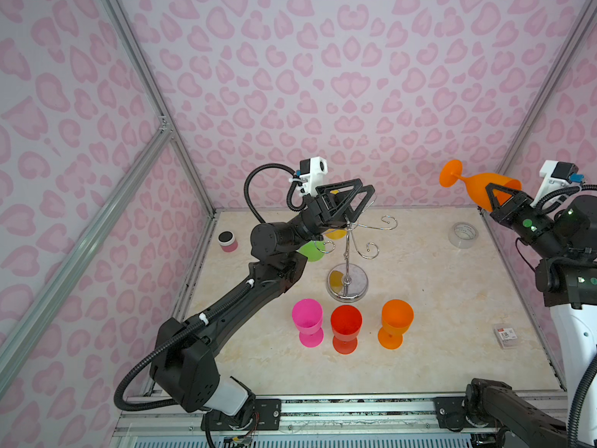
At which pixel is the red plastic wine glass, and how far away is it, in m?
(346, 320), 0.752 m
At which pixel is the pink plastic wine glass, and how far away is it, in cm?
(307, 315), 79.3 cm
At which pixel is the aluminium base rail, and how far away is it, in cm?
(413, 422), 73.9 cm
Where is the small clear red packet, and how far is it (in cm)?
(507, 337), 85.3 cm
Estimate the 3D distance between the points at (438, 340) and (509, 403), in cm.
31.7
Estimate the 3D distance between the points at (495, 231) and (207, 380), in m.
1.178
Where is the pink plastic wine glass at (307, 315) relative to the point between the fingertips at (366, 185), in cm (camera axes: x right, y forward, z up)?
-12.9, 28.5, -31.2
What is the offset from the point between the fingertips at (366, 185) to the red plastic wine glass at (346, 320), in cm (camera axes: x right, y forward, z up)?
-2.4, 24.3, -31.4
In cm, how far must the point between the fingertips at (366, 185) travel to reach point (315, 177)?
10.3
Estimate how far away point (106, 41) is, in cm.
71.5
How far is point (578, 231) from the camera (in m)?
0.433
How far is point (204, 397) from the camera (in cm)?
45.4
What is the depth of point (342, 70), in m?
0.853
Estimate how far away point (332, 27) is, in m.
0.778
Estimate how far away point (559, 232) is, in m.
0.464
